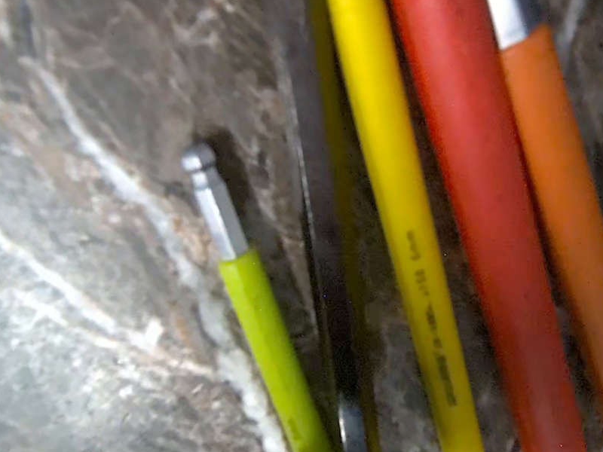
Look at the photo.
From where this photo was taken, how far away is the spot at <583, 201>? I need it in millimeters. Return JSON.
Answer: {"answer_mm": 87}
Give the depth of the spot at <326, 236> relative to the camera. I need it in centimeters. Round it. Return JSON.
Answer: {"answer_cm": 9}
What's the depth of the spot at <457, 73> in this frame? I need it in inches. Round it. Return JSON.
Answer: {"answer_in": 3}
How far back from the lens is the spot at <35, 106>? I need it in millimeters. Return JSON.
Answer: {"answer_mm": 84}
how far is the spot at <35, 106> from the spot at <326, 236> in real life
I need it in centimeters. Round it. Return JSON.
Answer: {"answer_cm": 5}
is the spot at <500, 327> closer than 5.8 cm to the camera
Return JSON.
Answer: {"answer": false}
